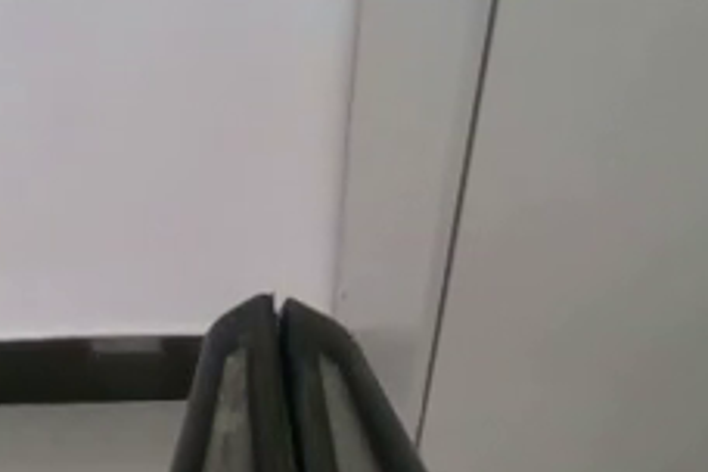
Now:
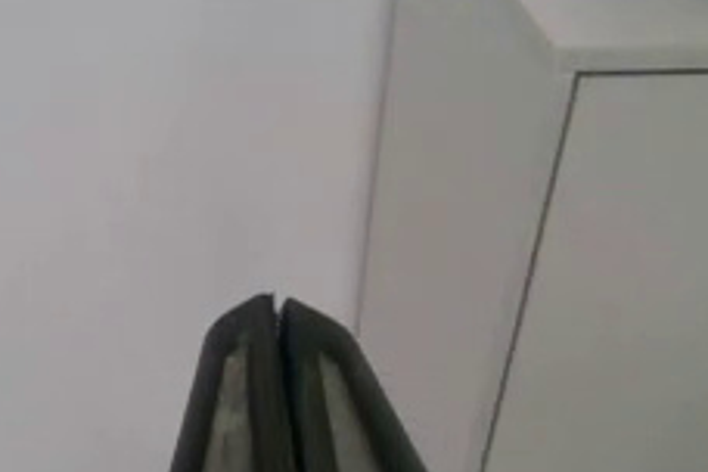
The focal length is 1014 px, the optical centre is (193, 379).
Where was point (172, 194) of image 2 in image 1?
out of view
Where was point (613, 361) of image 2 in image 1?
out of view
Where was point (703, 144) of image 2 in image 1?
out of view
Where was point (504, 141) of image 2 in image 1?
out of view
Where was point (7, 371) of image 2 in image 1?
out of view
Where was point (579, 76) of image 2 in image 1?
out of view
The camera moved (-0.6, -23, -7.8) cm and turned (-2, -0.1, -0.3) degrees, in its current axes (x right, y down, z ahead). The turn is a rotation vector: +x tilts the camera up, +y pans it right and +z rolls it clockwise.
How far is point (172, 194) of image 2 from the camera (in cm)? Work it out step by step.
Same point in image 1: out of view, so can't triangulate
Depth by eye ≈ 57.2 cm
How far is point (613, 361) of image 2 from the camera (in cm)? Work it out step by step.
Same point in image 1: out of view, so can't triangulate
Depth by eye ≈ 37.2 cm
